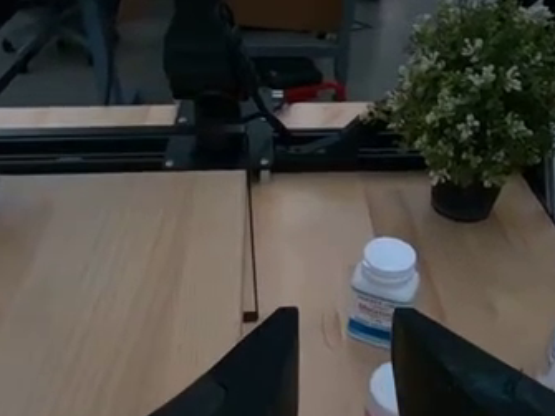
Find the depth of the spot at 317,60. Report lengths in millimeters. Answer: I'd estimate 2670 millimeters.
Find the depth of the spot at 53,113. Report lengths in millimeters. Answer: I'd estimate 796 millimeters.
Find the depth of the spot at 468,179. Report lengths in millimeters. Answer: I'd estimate 461 millimeters.
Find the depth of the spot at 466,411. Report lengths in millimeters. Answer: I'd estimate 67 millimeters.
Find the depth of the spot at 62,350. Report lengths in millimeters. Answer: I'd estimate 244 millimeters.
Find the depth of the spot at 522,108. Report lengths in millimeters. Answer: I'd estimate 445 millimeters.
